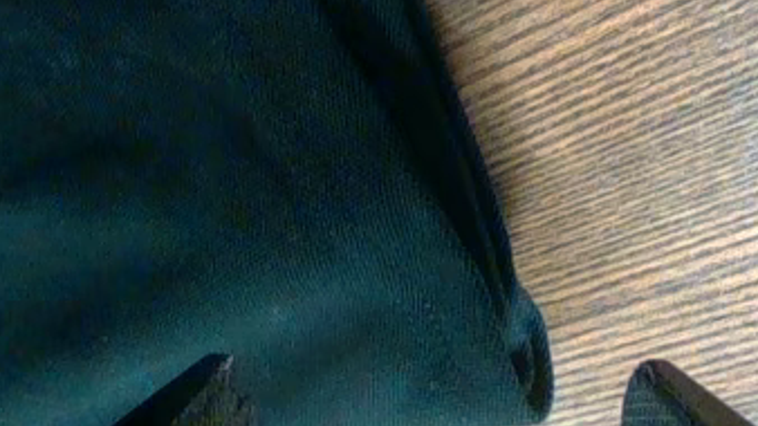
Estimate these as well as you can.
Straight-line distance, gripper fingertips to the black cloth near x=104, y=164, in centimeters? Round it. Tell me briefly. 9 centimetres, roughly.
